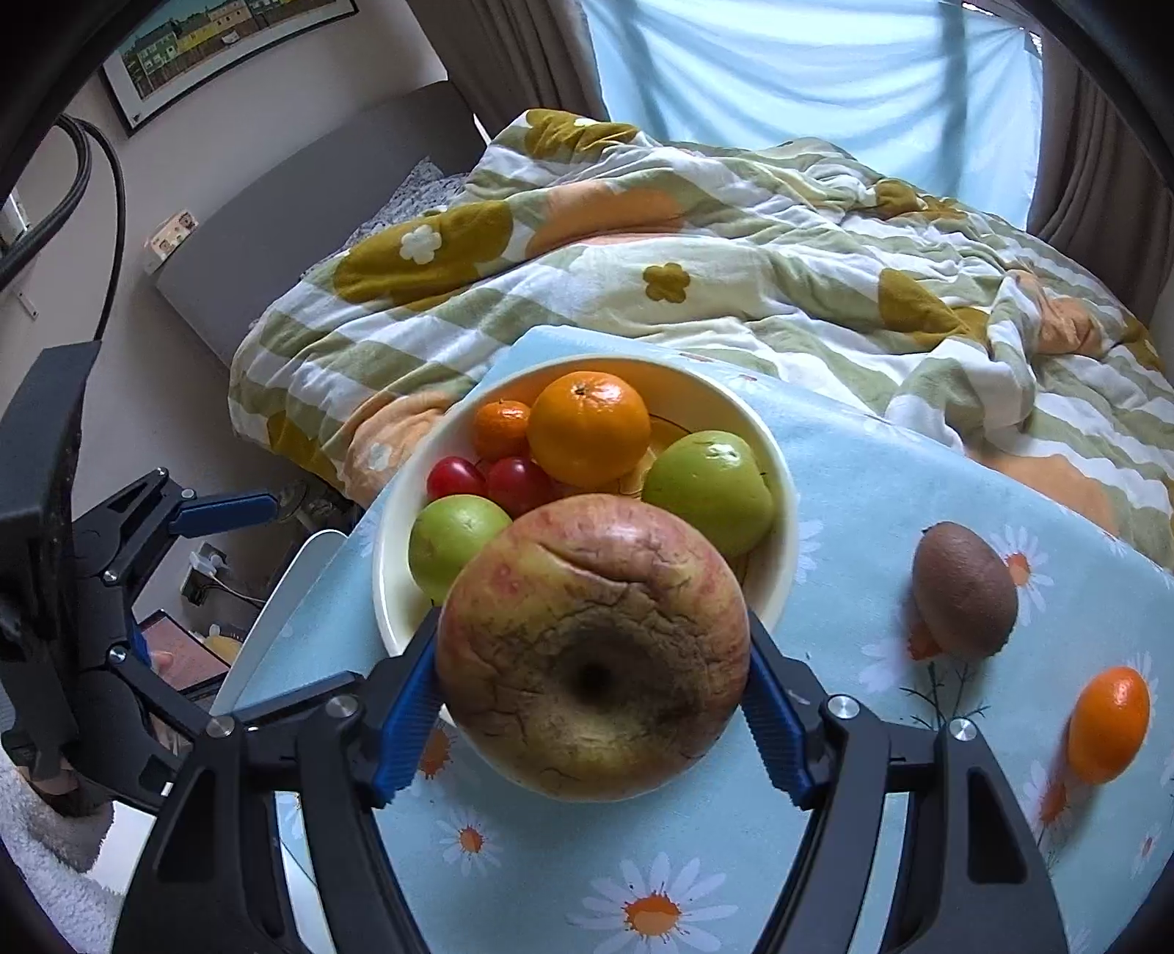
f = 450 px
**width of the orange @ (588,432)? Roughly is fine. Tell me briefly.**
6 cm wide.

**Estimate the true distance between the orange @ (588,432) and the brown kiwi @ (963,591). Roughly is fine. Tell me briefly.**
Close to 18 cm.

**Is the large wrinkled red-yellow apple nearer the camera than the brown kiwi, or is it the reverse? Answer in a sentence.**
The large wrinkled red-yellow apple is closest.

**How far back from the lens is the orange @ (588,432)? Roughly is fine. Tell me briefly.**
20 cm, roughly.

